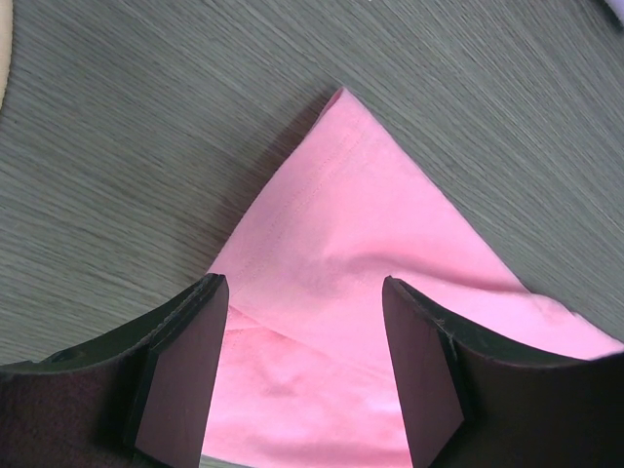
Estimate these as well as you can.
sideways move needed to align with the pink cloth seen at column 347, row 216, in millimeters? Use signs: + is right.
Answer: 23
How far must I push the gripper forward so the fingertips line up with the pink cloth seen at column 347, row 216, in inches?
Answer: 2.4
